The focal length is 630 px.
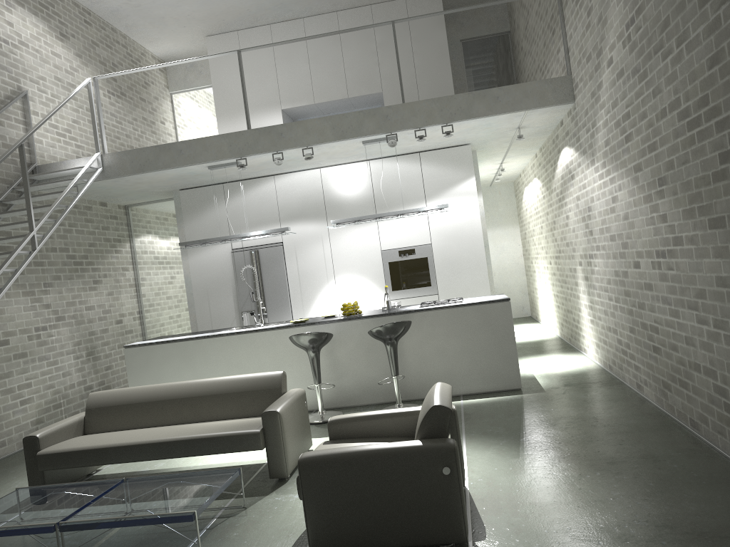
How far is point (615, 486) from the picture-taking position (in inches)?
147

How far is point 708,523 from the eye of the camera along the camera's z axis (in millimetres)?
3106

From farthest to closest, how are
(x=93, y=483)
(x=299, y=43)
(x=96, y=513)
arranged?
(x=299, y=43), (x=93, y=483), (x=96, y=513)

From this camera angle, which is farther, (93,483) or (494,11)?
(494,11)

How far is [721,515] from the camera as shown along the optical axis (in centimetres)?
318

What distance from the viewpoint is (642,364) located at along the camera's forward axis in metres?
5.64

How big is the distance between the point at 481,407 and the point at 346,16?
759cm

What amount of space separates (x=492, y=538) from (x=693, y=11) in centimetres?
314

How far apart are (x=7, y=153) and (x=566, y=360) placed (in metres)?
6.69

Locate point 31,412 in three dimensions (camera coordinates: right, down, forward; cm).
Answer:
(-381, 159, 722)

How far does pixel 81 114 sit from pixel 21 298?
3.12 metres

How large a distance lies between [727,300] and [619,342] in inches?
109

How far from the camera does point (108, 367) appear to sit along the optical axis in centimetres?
891

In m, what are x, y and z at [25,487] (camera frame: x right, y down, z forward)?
(-2.38, 1.50, 4.43)

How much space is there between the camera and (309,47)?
11.0 meters

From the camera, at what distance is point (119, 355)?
922 cm

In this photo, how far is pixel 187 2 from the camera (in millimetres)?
9873

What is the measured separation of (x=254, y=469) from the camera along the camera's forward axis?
508 centimetres

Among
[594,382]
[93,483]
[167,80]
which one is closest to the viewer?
[93,483]

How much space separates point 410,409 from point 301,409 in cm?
144

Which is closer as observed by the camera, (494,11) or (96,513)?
(96,513)

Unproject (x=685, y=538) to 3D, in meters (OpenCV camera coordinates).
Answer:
(1.51, 1.25, 2.99)
